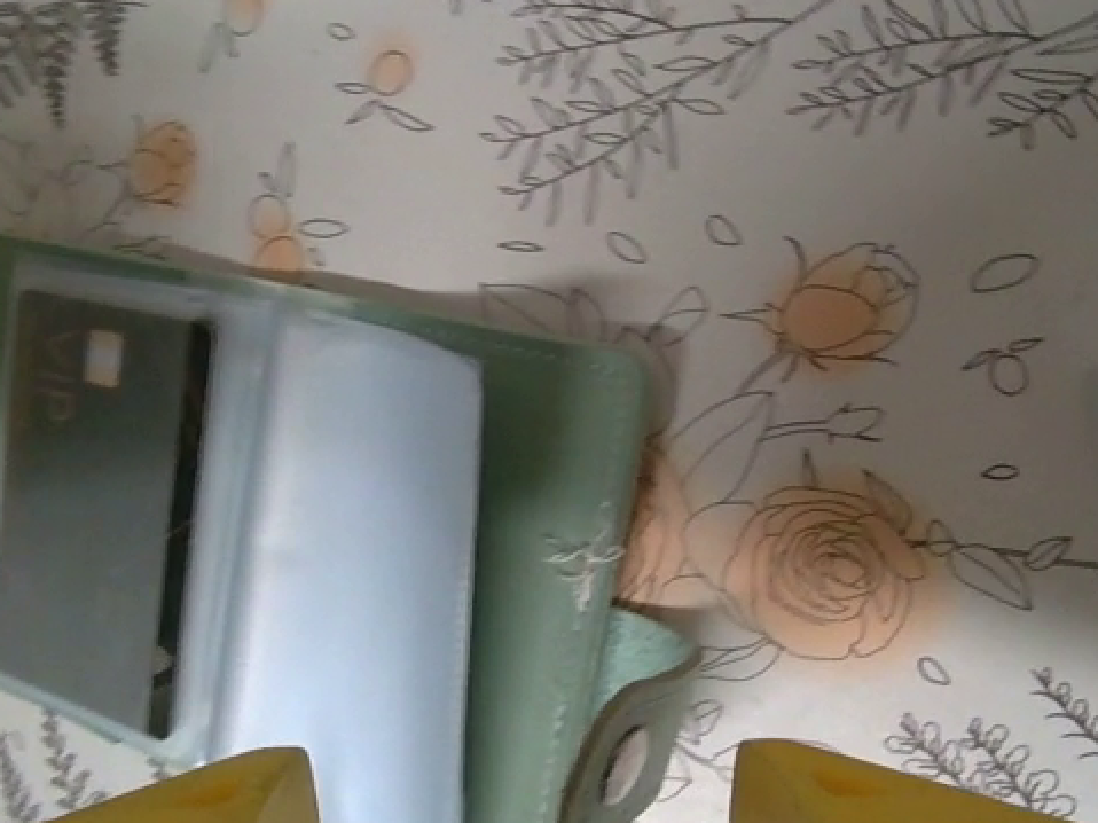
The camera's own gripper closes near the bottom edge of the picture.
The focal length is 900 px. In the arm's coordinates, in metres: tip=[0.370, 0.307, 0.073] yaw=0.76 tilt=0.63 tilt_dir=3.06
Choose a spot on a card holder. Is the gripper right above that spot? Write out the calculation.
Card holder: pixel (542, 583)
Going straight down, the gripper lands at: (641, 695)
Gap right in the picture ≈ -0.019 m
Gap up in the picture ≈ 0.013 m
Picture right, in the arm's axes = (cos(yaw), sin(yaw)) = (cos(0.76), sin(0.76)) = (0.725, 0.689)
Picture up, in the arm's axes = (-sin(yaw), cos(yaw)) = (-0.689, 0.725)
Move = gap right × picture right + gap up × picture up = -0.019 × (0.725, 0.689) + 0.013 × (-0.689, 0.725) = (-0.023, -0.004) m
Target = tip + move = (0.370, 0.307) + (-0.023, -0.004) = (0.347, 0.303) m
Distance to move = √((-0.023)² + (-0.004)²) = 0.023 m
Lined up (within 0.02 m)? 0.023 ≥ 0.02, so no
